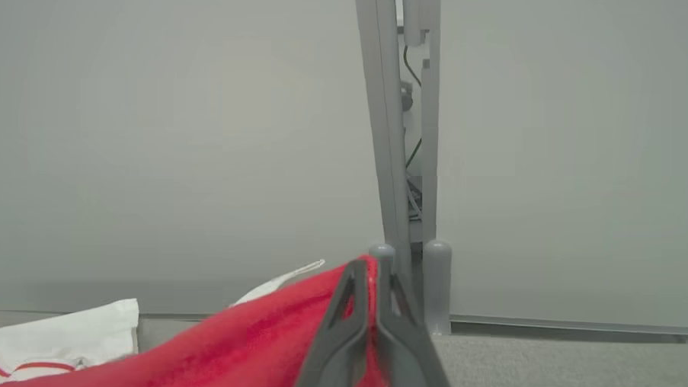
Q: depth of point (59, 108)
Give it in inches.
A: Close to 18.9 inches.
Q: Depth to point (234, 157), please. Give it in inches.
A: About 18.5 inches from the camera.
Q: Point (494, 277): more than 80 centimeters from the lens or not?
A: no
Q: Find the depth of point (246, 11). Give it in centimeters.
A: Looks like 37.4 centimeters.
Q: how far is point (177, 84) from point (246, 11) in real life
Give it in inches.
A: I'd say 4.6 inches.
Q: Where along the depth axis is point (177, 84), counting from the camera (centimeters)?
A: 43.0 centimeters.
